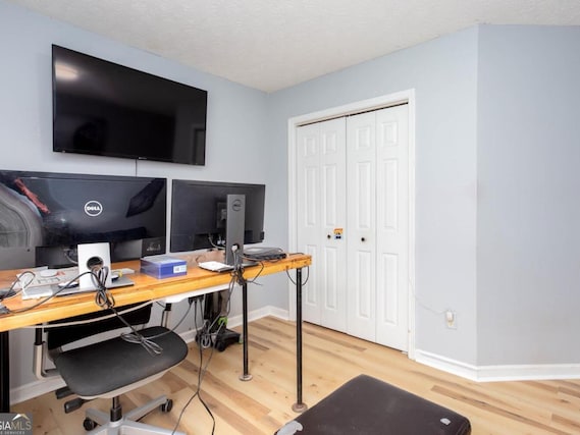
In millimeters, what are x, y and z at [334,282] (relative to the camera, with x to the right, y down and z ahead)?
(451, 655, 3228)

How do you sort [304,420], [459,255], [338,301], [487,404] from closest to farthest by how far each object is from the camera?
[304,420], [487,404], [459,255], [338,301]

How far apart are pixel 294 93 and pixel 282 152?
628 mm

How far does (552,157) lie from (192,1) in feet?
8.76

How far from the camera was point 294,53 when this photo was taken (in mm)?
2717

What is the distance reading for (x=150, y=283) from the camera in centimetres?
136

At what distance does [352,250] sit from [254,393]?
152cm

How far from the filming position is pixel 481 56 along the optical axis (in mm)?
2274

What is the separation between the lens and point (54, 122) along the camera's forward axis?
7.05 feet

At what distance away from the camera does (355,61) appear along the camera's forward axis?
2.86 m

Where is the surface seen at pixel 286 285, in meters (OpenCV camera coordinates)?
(-0.03, 0.76, 3.57)

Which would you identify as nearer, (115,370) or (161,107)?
(115,370)

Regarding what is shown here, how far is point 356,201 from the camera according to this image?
9.93 ft

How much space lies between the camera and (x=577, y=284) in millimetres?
2299

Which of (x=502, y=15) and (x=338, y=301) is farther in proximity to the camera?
(x=338, y=301)

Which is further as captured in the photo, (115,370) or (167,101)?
(167,101)

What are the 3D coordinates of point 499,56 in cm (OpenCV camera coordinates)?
(150, -115, 228)

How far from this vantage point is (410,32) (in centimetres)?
236

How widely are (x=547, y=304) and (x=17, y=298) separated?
3073 mm

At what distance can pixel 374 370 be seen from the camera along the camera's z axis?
2.44 m

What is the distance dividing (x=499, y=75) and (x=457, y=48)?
364mm

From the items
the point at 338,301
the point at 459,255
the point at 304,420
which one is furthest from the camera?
the point at 338,301

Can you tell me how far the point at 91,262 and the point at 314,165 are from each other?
7.81 ft
